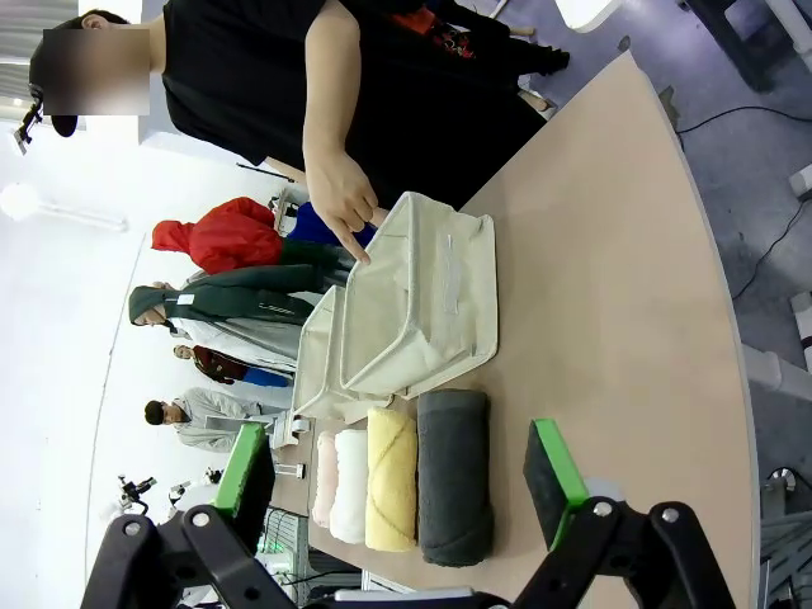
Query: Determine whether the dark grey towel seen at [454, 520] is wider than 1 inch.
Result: Yep
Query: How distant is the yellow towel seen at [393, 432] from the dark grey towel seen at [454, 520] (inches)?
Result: Roughly 9.1 inches in a straight line.
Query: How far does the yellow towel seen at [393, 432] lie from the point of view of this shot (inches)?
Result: Around 26.8 inches.
